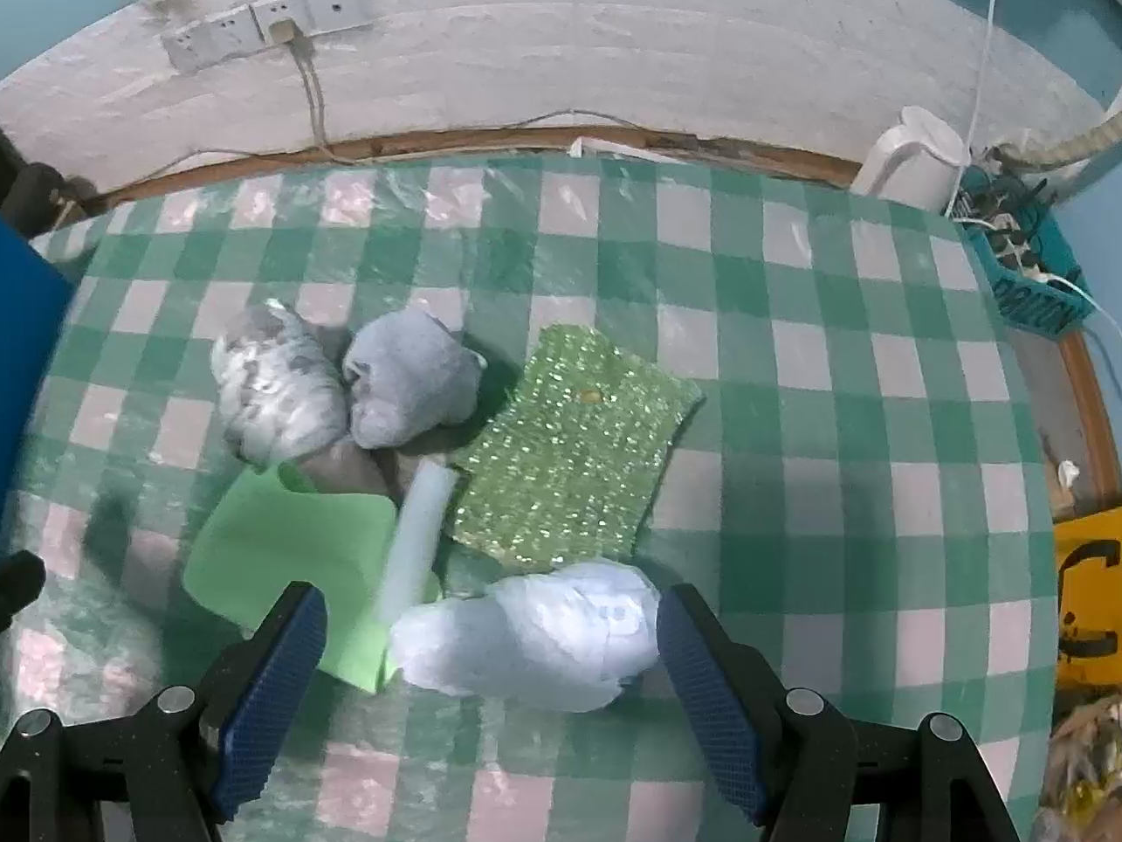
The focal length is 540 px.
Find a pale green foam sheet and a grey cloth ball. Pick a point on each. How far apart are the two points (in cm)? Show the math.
Pale green foam sheet: pixel (301, 553), depth ≈ 19.1 cm
Grey cloth ball: pixel (410, 387), depth ≈ 18.8 cm
Gap across the image ≈ 7.4 cm
Depth gap = 19.1 − 18.8 = 0.3 cm
Distance = √(gap across the image² + depth gap²) = √(7.4² + 0.3²) = 7.4 cm
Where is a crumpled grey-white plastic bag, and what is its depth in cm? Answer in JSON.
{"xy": [275, 391], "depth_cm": 19.8}
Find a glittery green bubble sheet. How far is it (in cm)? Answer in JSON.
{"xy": [566, 448], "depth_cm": 21.8}
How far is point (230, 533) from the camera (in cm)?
18.7
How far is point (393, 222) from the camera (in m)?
0.263
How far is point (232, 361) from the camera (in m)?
0.202
